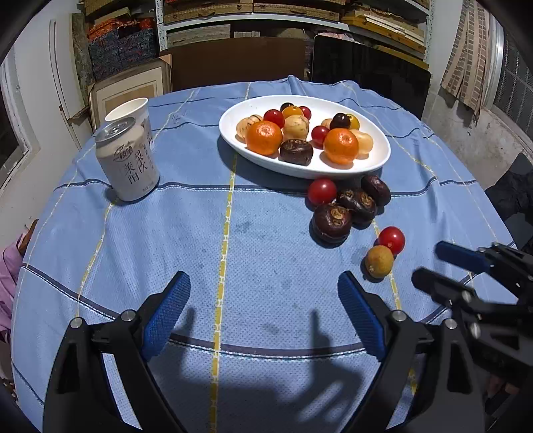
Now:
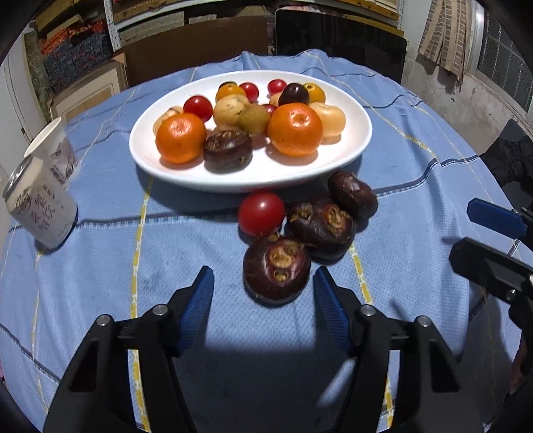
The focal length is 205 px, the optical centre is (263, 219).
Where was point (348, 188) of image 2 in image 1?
[374, 182]
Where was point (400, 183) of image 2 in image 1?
[407, 191]
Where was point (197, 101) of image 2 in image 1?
[275, 113]
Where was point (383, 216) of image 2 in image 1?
[394, 209]
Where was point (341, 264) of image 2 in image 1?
[367, 230]
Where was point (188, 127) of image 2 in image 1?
[272, 131]
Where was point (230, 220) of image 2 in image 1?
[299, 196]
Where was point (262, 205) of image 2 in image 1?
[324, 186]
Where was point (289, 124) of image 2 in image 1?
[339, 141]
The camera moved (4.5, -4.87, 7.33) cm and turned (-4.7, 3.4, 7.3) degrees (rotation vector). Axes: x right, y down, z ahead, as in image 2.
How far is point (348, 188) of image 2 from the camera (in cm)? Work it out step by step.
Same point in image 1: (374, 182)
Lens distortion: too large to triangulate
Depth ≈ 12.3 cm
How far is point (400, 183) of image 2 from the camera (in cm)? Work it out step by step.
Same point in image 1: (407, 191)
Lens distortion: too large to triangulate
Depth ≈ 17.2 cm
